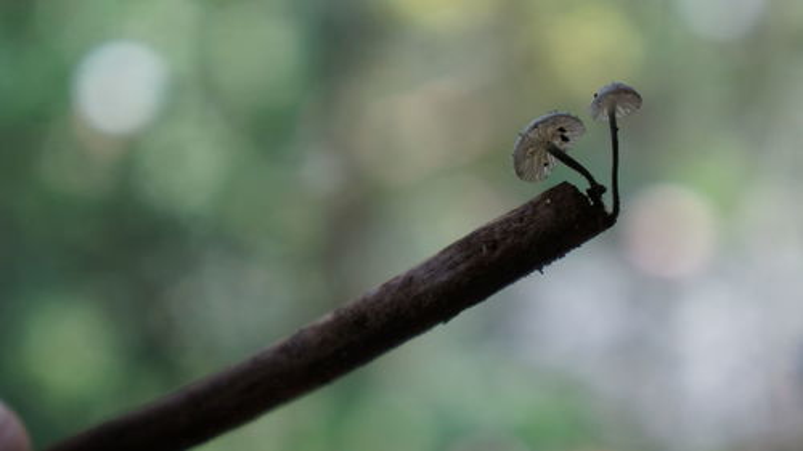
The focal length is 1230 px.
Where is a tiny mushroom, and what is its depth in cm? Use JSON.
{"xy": [609, 113], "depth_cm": 15.6}
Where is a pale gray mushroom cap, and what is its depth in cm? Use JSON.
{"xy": [542, 140], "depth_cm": 15.8}
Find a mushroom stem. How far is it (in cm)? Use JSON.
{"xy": [615, 161], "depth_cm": 15.9}
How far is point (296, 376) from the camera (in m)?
0.181
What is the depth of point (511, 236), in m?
0.161
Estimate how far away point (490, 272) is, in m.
0.163
